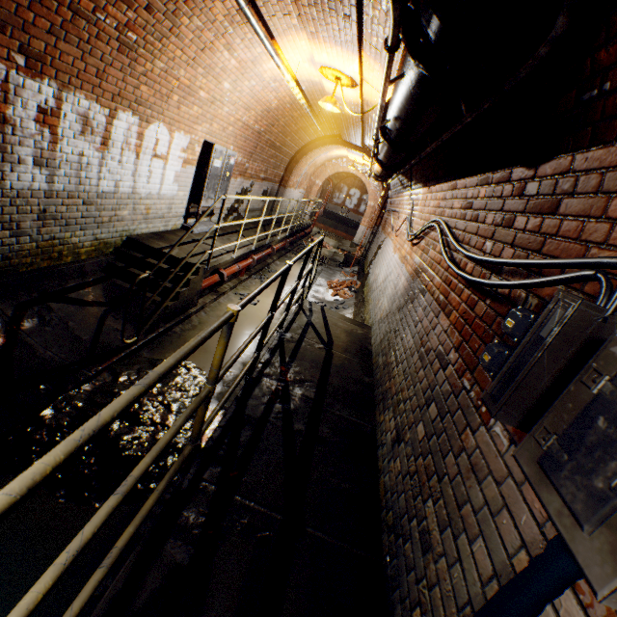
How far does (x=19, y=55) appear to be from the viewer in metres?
2.89

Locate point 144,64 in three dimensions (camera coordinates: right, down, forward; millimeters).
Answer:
(-2162, -3215, 4059)

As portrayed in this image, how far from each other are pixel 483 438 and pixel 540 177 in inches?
55.0

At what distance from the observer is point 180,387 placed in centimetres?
394

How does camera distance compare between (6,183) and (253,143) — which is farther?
(253,143)

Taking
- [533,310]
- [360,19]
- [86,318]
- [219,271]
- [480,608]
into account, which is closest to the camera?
[480,608]

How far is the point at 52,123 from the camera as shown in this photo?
346 centimetres

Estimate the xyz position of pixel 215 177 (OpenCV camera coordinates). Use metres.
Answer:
(-2.07, -2.91, 6.86)

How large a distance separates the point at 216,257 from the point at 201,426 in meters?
4.67

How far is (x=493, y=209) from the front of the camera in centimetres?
220

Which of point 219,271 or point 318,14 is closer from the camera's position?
point 318,14

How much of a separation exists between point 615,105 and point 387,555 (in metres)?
2.55

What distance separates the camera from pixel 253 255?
8.47 m

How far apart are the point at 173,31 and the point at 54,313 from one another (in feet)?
12.9

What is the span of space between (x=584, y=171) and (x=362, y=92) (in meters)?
6.14

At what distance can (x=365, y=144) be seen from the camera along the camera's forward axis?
11.4m

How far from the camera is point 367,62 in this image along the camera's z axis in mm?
4738

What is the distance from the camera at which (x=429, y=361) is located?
98.2 inches

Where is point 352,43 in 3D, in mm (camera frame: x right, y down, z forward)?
(593, -3575, 4168)

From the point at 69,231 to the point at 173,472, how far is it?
4098 millimetres

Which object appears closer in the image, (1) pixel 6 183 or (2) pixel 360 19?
(1) pixel 6 183

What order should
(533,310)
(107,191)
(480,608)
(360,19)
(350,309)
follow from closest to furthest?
(480,608) < (533,310) < (360,19) < (107,191) < (350,309)

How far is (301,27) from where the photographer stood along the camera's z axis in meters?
4.48
